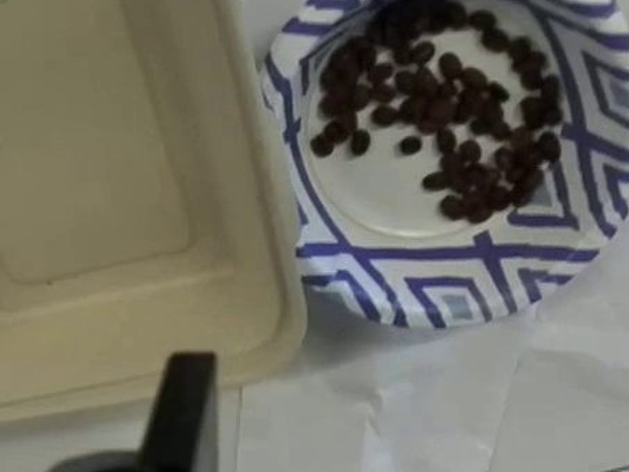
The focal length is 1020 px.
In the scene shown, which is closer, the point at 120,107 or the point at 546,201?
the point at 120,107

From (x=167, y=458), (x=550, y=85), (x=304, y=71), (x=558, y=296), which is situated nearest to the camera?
(x=167, y=458)

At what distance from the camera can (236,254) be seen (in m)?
0.402

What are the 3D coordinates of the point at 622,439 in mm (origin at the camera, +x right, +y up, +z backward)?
(145, -96, -479)

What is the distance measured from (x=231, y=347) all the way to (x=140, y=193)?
7.0cm

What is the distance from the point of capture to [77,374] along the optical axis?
1.294 feet

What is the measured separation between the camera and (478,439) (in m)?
0.470

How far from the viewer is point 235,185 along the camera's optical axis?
1.253ft

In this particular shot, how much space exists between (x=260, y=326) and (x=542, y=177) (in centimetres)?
12.9

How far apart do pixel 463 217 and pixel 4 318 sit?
0.633ft

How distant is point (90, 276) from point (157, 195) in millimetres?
47

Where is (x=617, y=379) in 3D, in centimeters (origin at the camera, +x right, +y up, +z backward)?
(13.8, -6.6, -46.4)

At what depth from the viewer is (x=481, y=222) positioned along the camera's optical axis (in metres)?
0.421

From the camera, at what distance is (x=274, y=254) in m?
0.370

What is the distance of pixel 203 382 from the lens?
0.143m

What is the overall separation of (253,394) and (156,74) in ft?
0.496

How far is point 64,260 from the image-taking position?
408 mm

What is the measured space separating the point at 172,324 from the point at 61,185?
0.227 ft

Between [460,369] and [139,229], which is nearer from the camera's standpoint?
[139,229]

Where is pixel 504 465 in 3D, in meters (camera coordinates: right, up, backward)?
(0.090, -0.109, -0.479)

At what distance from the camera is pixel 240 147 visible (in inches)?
14.21

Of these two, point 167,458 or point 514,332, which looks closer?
point 167,458

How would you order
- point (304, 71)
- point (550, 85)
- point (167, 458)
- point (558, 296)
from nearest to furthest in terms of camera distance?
point (167, 458), point (304, 71), point (550, 85), point (558, 296)
